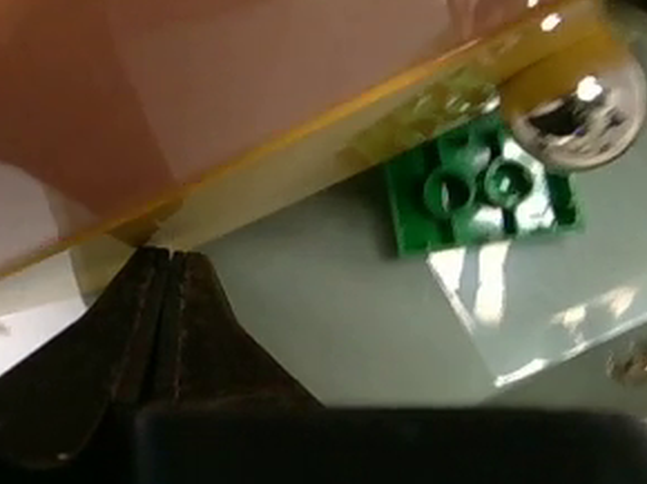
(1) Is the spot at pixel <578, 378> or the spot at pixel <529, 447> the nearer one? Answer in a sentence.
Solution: The nearer one is the spot at pixel <529, 447>.
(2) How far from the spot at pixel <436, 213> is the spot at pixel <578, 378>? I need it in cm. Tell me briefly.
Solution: approx 6.3 centimeters
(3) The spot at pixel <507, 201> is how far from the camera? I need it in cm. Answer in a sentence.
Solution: I'd estimate 24.2 centimeters.
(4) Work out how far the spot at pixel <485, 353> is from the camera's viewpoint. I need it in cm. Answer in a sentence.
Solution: That's 26.6 centimeters.
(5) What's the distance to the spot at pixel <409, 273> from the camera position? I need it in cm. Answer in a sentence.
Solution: The spot at pixel <409, 273> sits about 26.5 centimeters away.
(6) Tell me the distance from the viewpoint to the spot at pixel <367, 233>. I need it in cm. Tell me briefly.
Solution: Approximately 26.4 centimeters.
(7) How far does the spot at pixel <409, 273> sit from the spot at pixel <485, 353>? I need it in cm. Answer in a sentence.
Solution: I'd say 3.2 centimeters.
